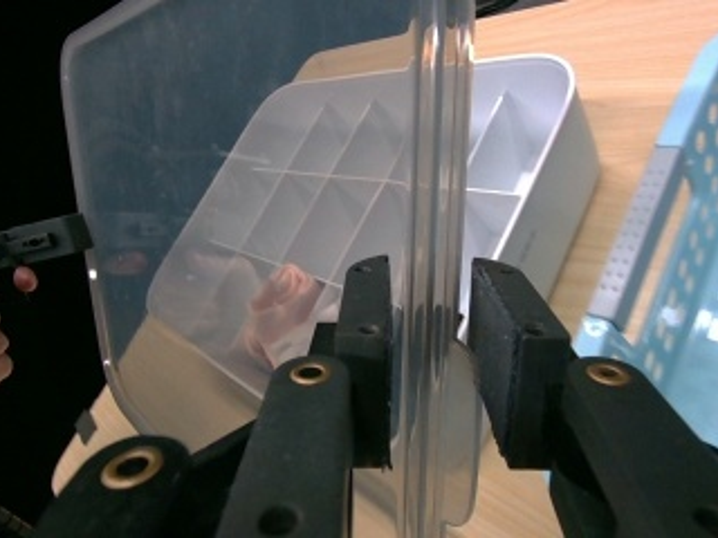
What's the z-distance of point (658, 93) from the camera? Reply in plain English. Somewhere near 30.1 centimeters.
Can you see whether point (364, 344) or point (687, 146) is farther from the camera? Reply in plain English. Looks like point (687, 146).
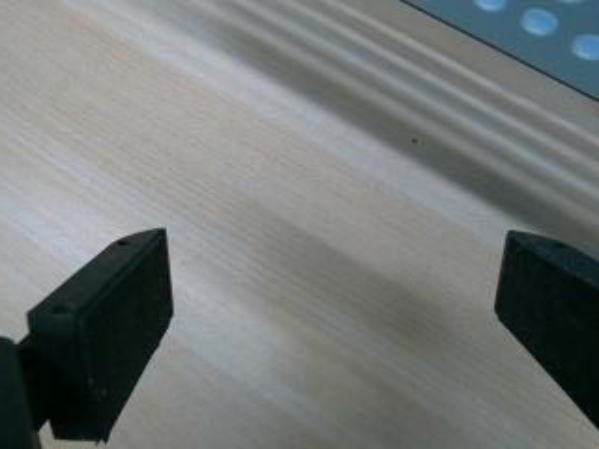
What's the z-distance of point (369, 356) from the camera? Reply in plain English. Somewhere near 13.2 centimeters.
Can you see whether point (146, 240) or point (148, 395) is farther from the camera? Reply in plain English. Looks like point (148, 395).
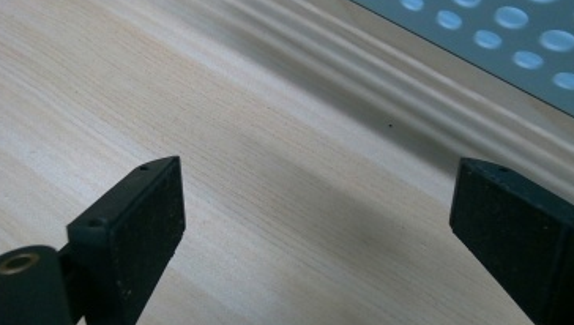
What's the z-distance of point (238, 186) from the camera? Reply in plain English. Somewhere near 14.6 centimeters.
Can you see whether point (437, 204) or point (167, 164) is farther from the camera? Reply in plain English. Looks like point (437, 204).
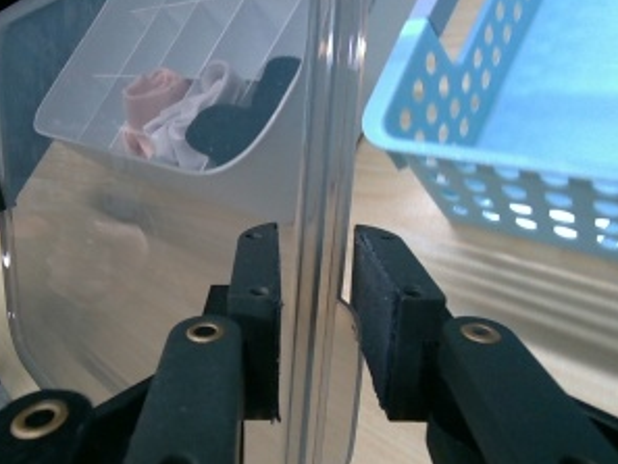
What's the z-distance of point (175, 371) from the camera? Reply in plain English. Somewhere near 6.0 centimeters.
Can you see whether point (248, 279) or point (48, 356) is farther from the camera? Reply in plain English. Looks like point (48, 356).
